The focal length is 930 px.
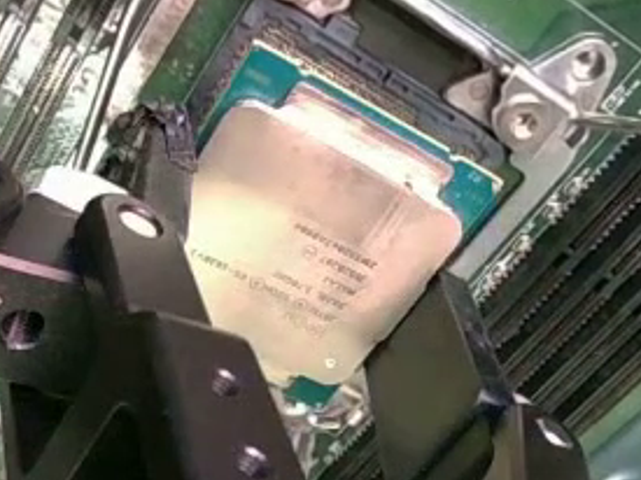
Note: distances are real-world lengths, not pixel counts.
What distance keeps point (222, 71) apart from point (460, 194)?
0.146 feet

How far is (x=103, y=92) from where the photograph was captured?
156 millimetres

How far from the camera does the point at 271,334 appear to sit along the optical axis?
0.156 meters

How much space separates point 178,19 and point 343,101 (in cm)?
3.0

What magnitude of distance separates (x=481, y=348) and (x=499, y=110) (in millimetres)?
42

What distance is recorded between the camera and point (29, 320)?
107 millimetres

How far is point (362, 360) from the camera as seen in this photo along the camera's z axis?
0.531 feet

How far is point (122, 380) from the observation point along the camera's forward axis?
0.293 ft

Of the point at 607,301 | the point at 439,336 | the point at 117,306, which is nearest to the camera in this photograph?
the point at 117,306

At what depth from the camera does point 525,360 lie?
0.624 feet

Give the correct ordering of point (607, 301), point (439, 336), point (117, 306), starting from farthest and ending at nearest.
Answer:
point (607, 301) > point (439, 336) > point (117, 306)

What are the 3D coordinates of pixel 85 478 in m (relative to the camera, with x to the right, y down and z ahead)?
(-0.024, 0.024, 0.090)

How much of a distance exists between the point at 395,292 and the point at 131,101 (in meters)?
0.055

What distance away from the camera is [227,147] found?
14.0 cm

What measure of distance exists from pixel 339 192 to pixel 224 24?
3.4cm

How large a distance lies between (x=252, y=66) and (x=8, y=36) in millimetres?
41

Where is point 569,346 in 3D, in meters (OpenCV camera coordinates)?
(0.049, 0.021, 0.189)

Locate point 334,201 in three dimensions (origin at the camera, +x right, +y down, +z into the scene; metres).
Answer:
(0.002, -0.006, 0.145)

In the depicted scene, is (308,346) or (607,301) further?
(607,301)

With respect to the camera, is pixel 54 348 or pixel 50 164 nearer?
pixel 54 348

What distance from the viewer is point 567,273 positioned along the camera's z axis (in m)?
0.181

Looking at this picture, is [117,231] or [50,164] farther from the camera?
[50,164]

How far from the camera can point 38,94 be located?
15.5 cm
